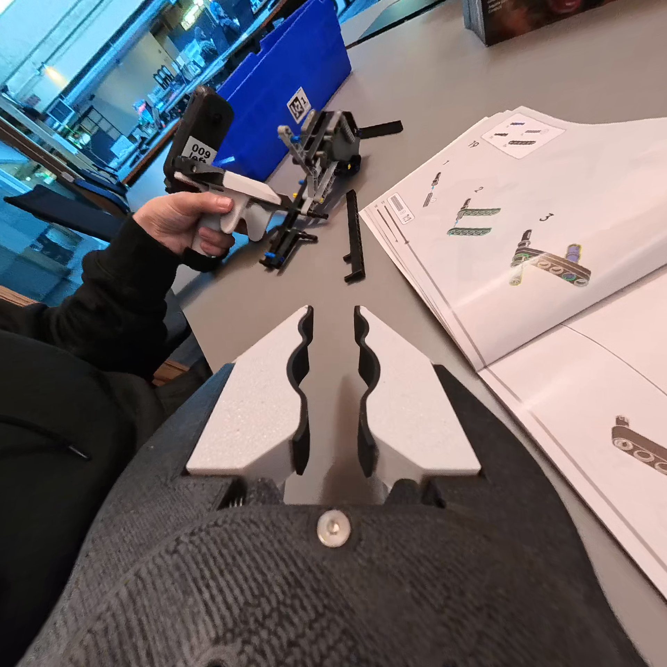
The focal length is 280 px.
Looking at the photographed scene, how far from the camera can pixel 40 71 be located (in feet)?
13.131

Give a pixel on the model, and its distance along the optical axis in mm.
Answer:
(335, 144), 259 mm

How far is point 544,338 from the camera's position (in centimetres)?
12.8

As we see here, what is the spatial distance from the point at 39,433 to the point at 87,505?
68 mm

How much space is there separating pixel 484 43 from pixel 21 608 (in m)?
0.569

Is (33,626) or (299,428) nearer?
(299,428)

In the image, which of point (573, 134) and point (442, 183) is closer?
point (573, 134)

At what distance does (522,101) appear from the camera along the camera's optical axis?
217 millimetres

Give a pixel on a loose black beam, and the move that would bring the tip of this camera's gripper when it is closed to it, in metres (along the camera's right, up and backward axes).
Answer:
(353, 234), offset (0.017, 0.070, -0.086)

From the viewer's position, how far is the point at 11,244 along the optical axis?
4.051 meters

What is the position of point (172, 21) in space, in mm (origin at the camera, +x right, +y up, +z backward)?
(-2498, 4853, -4351)

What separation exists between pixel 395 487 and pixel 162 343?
18.05 inches

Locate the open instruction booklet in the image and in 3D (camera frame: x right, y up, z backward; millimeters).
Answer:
(505, 216), at (96, 65, -157)

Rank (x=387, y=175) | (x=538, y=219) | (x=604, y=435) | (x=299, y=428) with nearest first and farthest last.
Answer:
(x=299, y=428) < (x=604, y=435) < (x=538, y=219) < (x=387, y=175)

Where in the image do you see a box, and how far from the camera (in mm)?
[541, 18], 246 mm

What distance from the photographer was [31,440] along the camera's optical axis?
0.686ft

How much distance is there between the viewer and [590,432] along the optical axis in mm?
104

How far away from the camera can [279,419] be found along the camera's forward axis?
74mm

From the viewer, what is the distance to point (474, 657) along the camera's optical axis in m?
0.037

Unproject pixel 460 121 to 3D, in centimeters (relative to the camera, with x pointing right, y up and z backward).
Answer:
(11.3, 18.8, -24.9)

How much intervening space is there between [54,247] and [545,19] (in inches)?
250.95
